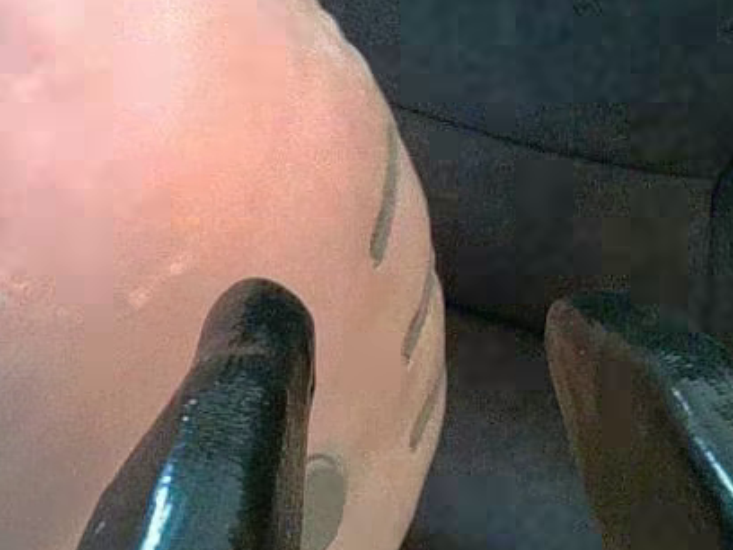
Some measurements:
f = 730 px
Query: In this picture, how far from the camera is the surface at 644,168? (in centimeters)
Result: 39.4 cm
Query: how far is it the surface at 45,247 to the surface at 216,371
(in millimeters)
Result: 49 mm
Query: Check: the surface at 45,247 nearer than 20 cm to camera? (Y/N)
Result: Y
